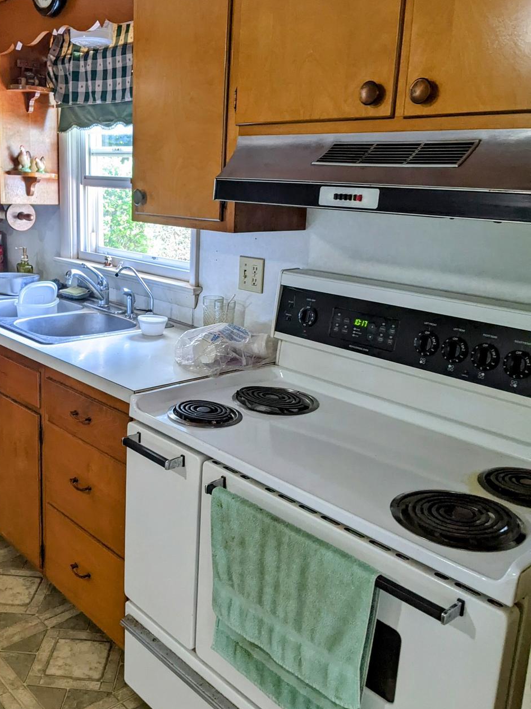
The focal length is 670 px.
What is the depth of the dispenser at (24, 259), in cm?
338.6
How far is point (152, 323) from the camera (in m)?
2.378
